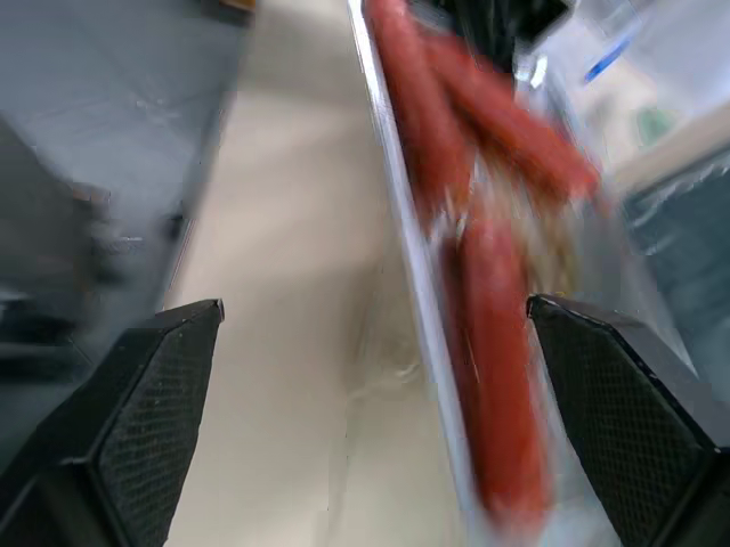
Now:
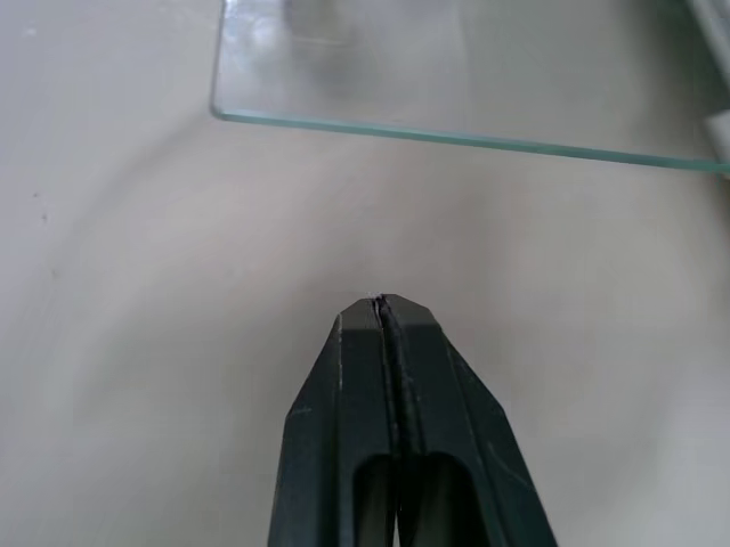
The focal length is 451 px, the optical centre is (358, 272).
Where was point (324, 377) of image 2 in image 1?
on the gripper
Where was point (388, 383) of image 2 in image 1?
on the gripper
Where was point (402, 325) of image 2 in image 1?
on the gripper
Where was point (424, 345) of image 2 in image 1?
on the gripper
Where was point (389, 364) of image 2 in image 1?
on the gripper
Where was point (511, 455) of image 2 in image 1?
on the gripper
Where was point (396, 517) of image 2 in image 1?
on the gripper
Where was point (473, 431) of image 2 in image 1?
on the gripper
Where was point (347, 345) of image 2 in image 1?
on the gripper
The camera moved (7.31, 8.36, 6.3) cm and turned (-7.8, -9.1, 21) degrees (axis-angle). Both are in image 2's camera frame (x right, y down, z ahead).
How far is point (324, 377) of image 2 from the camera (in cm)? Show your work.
Same point in image 1: it moves with the camera, so can't triangulate
Depth ≈ 6.9 cm
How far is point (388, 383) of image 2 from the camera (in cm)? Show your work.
Same point in image 1: it moves with the camera, so can't triangulate
Depth ≈ 6.8 cm
